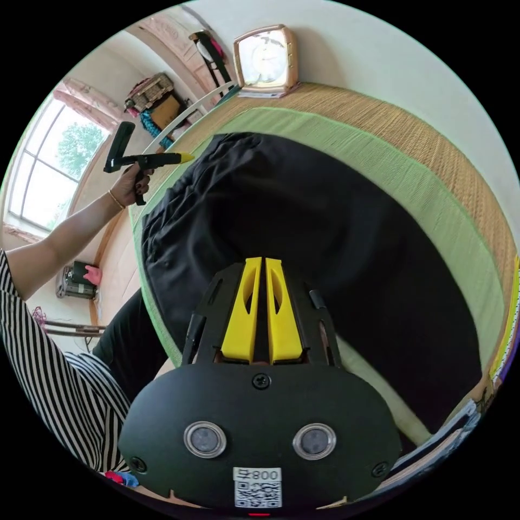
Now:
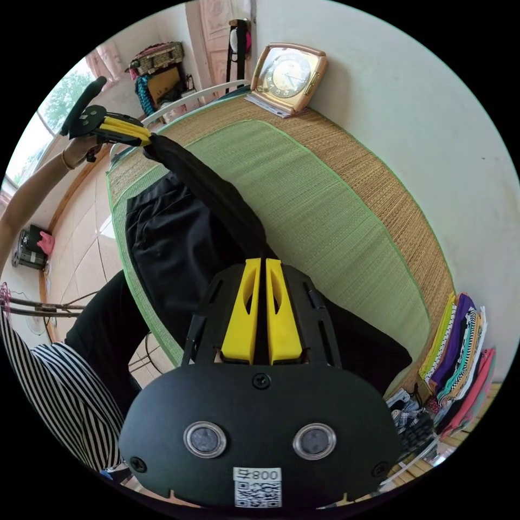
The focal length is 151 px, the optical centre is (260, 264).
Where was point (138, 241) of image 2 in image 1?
[149, 255]
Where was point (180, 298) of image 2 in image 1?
[188, 309]
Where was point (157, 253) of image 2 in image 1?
[165, 263]
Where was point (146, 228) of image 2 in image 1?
[154, 240]
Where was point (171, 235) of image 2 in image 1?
[177, 241]
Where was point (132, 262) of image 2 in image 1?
[146, 277]
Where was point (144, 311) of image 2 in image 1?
[158, 326]
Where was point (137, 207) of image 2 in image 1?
[149, 222]
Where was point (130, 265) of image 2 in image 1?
[145, 279]
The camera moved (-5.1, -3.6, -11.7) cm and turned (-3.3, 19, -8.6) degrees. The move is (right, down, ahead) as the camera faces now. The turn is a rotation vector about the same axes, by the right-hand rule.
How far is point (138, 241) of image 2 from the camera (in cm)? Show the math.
In image 1: (149, 255)
Lens distortion: too large to triangulate
Depth ≈ 36.5 cm
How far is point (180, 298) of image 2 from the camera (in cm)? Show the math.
In image 1: (188, 309)
Lens distortion: too large to triangulate
Depth ≈ 34.7 cm
